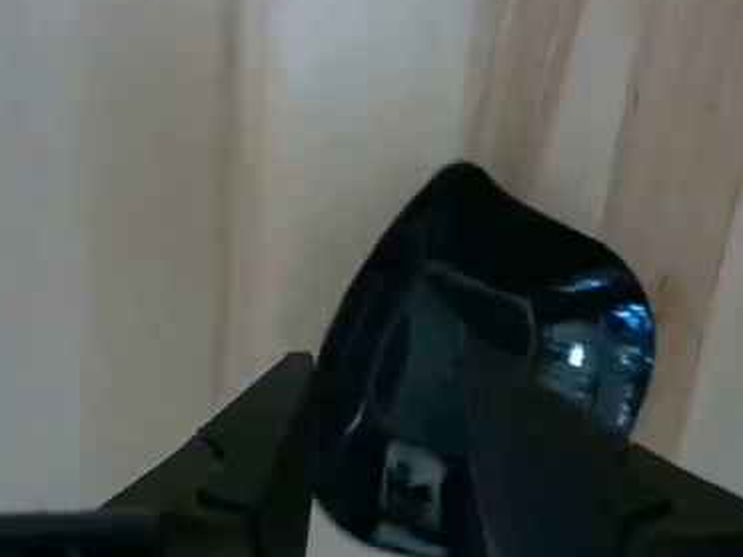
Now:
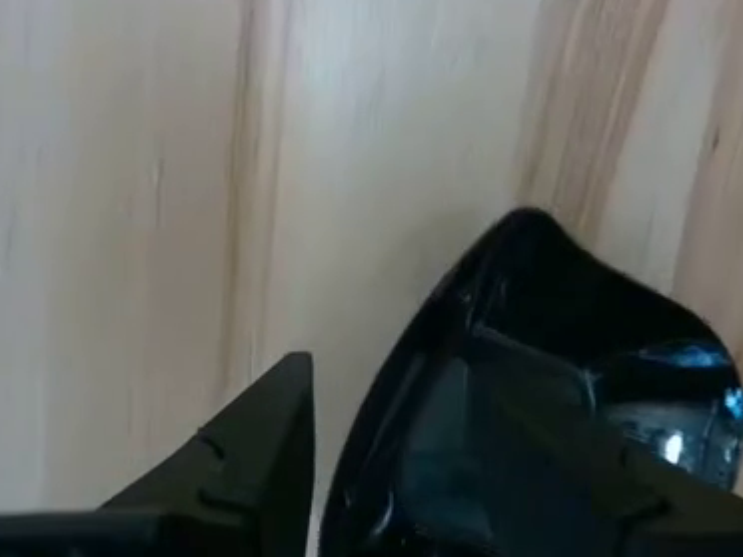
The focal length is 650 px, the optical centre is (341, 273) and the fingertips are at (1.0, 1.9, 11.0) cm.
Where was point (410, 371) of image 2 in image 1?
[373, 289]
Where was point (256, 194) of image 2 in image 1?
[244, 169]
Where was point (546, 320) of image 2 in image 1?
[484, 256]
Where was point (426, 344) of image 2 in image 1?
[386, 266]
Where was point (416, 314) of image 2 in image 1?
[376, 256]
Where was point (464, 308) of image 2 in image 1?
[416, 244]
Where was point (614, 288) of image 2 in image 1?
[545, 230]
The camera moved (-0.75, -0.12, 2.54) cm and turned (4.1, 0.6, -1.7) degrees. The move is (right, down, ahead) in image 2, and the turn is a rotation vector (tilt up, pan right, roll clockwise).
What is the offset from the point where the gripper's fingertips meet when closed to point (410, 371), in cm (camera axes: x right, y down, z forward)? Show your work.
Same point in image 1: (373, 289)
Lens distortion: small
Without the rotation = (373, 289) rotated by (-4.1, -0.6, 1.7) degrees = (365, 337)
Parallax in x = 365 - 410 = -45 px
Pixels from centre = 365 - 341 = 24 px
Depth = (focal length * move right - pixels from centre * move ahead) / parallax = (650 * (-0.75) - 24 * 2.54) / (-45) = (-487.5 - 60.96) / (-45) = -548.46 / (-45) = 12.2 cm
Right of the camera = (x - centre x) * depth / focal length = (410 - 341) * 12.2 / 650 = 1.3 cm
Down from the camera = (y - centre y) * depth / focal length = (371 - 273) * 12.2 / 650 = 1.8 cm
Offset = (right, down, depth) - fingertips = (1.3, 1.8, 12.2) - (1.0, 1.9, 11.0) = (0.3, -0.1, 1.2) cm
Between the fingers? maybe
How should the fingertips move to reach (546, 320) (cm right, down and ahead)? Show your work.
Same point in image 1: (484, 256)
Lens distortion: small
Without the rotation = (484, 256) rotated by (-4.1, -0.6, 1.7) degrees = (477, 307)
Parallax in x = 477 - 546 = -69 px
Pixels from centre = 477 - 341 = 136 px
Depth = (focal length * move right - pixels from centre * move ahead) / parallax = (650 * (-0.75) - 136 * 2.54) / (-69) = (-487.5 - 345.44) / (-69) = -832.94 / (-69) = 12.1 cm
Right of the camera = (x - centre x) * depth / focal length = (546 - 341) * 12.1 / 650 = 3.8 cm
Down from the camera = (y - centre y) * depth / focal length = (320 - 273) * 12.1 / 650 = 0.9 cm
Offset = (right, down, depth) - fingertips = (3.8, 0.9, 12.1) - (1.0, 1.9, 11.0) = (2.8, -1.0, 1.1) cm
Between the fingers? maybe
